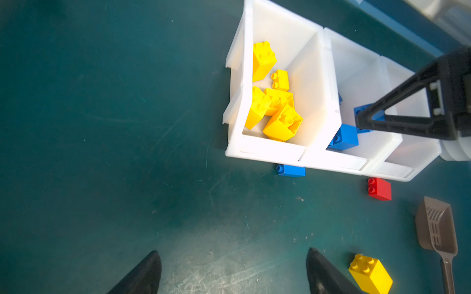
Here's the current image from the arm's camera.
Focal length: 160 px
- In a left-right flipped copy of this image, is the gripper to the right or left of the yellow brick at x=264, y=55?
- Right.
- Reading the picture downward from its upper edge, which comes last, the yellow brick at x=264, y=55 or the blue brick at x=288, y=170?
- The blue brick.
